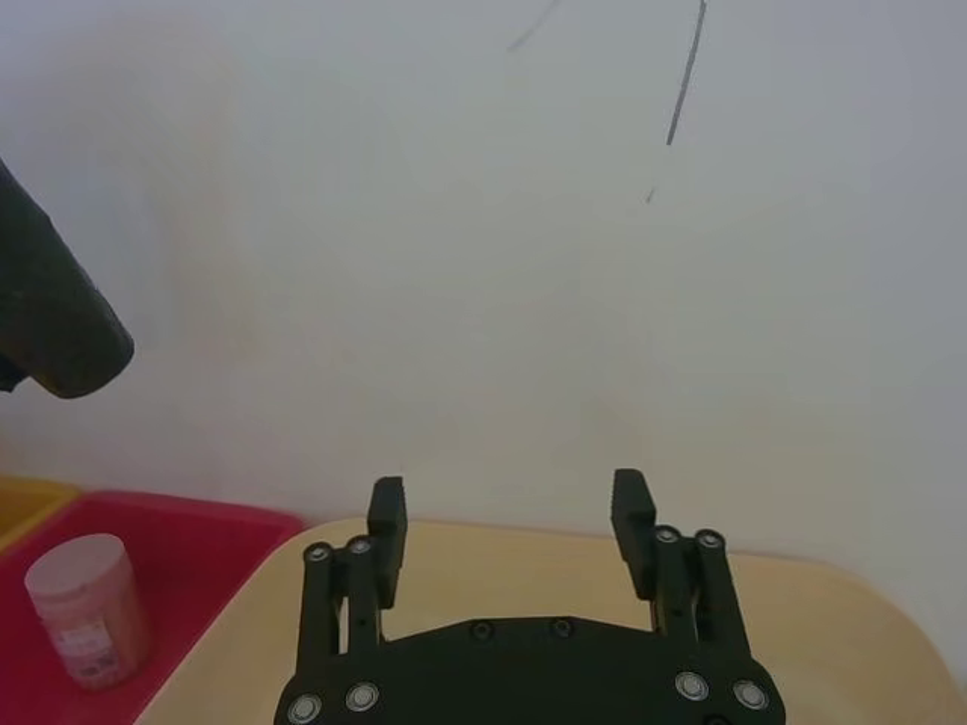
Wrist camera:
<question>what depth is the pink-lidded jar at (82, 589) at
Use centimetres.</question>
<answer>About 32.4cm</answer>
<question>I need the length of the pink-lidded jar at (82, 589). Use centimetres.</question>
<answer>About 8.9cm</answer>
